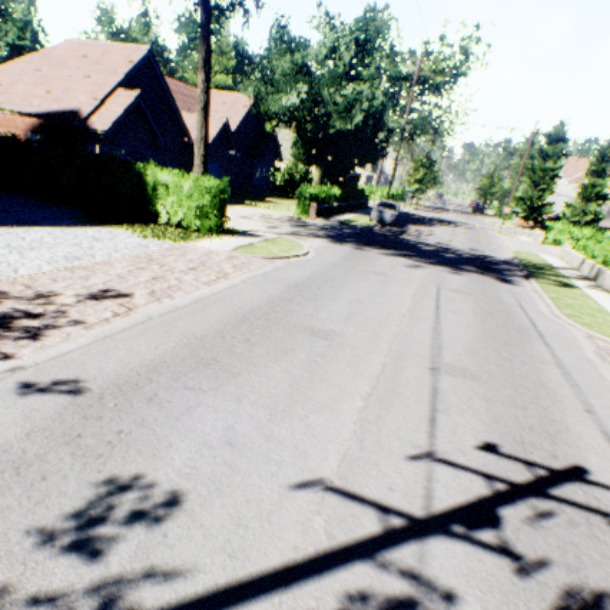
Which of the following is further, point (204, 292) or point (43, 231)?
point (43, 231)

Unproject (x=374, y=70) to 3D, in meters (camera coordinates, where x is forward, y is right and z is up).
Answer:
(39.35, 5.41, 18.58)

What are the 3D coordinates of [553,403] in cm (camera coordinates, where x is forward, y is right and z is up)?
(838, 442, -179)

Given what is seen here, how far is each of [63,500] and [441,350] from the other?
8.07 m

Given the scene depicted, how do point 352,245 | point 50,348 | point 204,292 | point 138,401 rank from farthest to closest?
point 352,245 → point 204,292 → point 50,348 → point 138,401

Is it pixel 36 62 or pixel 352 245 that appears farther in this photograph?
pixel 36 62

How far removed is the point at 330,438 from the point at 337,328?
4.56 m

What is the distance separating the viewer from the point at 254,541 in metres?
3.97

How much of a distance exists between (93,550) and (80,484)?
85cm

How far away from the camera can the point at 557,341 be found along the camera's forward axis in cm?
1239

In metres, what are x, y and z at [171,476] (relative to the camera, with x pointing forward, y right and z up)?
(4.59, -1.42, -1.81)

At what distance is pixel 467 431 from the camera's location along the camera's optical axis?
6.74 meters

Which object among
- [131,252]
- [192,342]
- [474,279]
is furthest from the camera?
[474,279]

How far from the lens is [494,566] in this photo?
4271 millimetres

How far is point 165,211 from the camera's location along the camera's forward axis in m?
18.6

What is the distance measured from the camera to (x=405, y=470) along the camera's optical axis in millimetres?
5514

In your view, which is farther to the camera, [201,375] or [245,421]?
[201,375]

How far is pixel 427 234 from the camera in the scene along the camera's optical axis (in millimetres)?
34234

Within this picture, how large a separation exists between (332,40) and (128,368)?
40086 millimetres

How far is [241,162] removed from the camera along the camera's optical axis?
41.4 meters

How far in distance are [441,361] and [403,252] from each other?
14.4 m

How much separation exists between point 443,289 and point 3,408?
1402 centimetres

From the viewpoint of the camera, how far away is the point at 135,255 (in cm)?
1348
